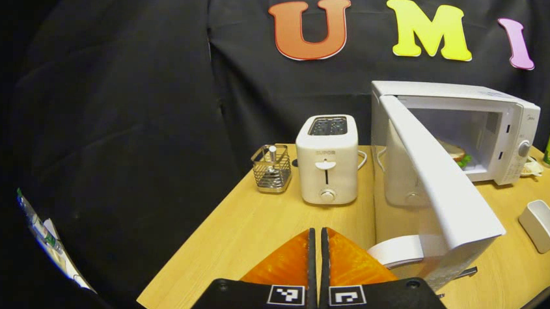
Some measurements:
Check if the white toaster at (327, 160) is closer to camera than the spot at pixel (470, 247). True or false?
False
I need the actual distance from the white toaster at (327, 160) to the spot at pixel (470, 247), not the on-screen one. Roughly is fine. Tell me briefly.
About 30 cm, straight-line.
Would the spot at pixel (367, 221) be more than 20 cm from the camera in this shot? True or false?
True
Tell me how far into the scene the spot at pixel (431, 236) sits, measured from the camera. Roughly is fine. Tell me briefly.
The spot at pixel (431, 236) sits about 8 cm away.
